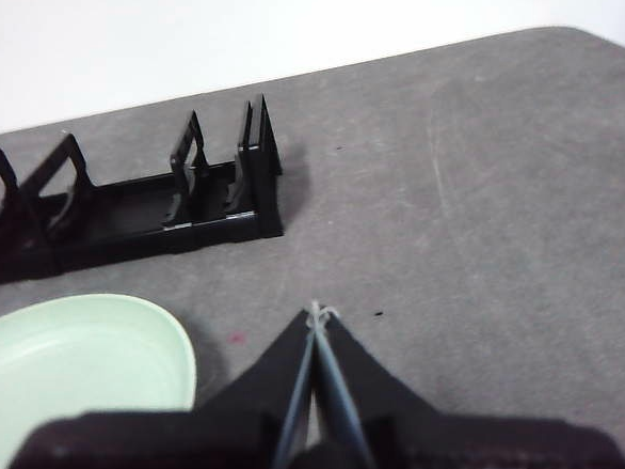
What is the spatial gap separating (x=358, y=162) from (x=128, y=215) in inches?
8.60

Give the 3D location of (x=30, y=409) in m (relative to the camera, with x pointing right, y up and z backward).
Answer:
(-0.162, -0.101, -0.281)

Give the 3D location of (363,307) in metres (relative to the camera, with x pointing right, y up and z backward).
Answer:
(0.032, -0.045, -0.300)

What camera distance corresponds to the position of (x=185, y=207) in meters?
0.394

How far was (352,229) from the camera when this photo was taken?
371mm

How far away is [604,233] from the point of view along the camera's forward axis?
313mm

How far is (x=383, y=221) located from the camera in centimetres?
37.1

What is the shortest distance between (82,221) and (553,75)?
522mm

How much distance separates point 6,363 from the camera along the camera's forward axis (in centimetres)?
31.7

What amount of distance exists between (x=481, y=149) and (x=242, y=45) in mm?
407

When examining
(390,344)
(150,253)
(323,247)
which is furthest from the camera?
(150,253)

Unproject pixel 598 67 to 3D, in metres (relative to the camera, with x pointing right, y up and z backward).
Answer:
(0.322, 0.188, -0.536)

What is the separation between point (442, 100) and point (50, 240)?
42.0cm

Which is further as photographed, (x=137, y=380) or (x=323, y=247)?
(x=323, y=247)

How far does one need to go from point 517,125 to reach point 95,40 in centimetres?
56.8

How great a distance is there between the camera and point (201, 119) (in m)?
0.639

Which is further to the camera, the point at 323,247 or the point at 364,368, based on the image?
the point at 323,247

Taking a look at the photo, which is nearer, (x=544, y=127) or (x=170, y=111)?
(x=544, y=127)

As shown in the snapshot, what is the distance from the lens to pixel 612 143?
0.400 meters

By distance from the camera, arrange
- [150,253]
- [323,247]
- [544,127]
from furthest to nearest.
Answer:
[544,127]
[150,253]
[323,247]

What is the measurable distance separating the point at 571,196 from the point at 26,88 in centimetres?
72.7

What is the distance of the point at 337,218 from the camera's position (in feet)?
1.267

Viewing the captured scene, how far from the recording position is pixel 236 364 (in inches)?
11.11
